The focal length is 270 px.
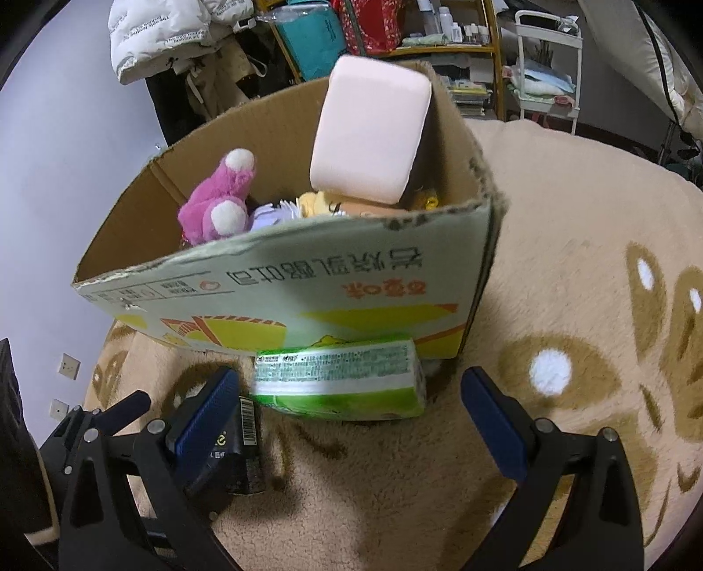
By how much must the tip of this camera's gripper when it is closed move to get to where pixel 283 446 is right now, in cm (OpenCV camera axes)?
(-4.3, 5.9, 1.5)

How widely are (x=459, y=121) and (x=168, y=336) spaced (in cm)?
21.0

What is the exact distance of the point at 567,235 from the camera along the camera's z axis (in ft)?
0.504

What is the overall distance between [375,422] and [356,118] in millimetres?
157

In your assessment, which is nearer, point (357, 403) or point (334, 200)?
point (357, 403)

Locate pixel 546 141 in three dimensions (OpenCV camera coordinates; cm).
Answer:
(22.7, -17.4, 21.6)

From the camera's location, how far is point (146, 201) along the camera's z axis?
0.183m

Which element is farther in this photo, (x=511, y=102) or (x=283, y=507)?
(x=511, y=102)

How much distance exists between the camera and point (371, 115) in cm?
10.9

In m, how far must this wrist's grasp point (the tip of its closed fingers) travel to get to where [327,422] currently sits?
0.046

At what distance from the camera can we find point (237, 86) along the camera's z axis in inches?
27.14

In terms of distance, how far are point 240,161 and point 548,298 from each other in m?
0.211

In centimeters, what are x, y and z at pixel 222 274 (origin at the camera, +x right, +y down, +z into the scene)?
(-3.8, -0.5, 7.5)

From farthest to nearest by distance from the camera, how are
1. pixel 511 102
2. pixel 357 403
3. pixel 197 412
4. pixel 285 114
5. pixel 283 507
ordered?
pixel 511 102, pixel 285 114, pixel 283 507, pixel 357 403, pixel 197 412

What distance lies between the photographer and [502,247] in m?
0.167

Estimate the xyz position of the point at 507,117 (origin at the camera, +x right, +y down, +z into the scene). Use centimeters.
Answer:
(55.3, -61.6, 69.1)

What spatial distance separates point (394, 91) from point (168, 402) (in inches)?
10.74

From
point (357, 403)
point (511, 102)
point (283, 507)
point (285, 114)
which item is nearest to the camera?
point (357, 403)

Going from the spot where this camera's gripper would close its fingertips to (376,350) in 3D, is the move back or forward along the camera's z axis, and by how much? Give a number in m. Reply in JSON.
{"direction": "back", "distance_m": 0.024}

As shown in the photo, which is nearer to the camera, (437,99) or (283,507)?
(437,99)

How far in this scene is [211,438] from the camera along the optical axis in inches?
3.01

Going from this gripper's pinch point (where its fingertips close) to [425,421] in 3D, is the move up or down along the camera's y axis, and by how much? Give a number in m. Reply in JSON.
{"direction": "down", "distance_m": 0.033}

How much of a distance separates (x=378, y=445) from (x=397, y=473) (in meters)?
0.020

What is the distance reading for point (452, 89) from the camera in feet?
2.181

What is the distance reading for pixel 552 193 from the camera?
0.580ft

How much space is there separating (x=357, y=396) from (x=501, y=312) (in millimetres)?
104

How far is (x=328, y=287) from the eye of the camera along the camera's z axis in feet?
0.259
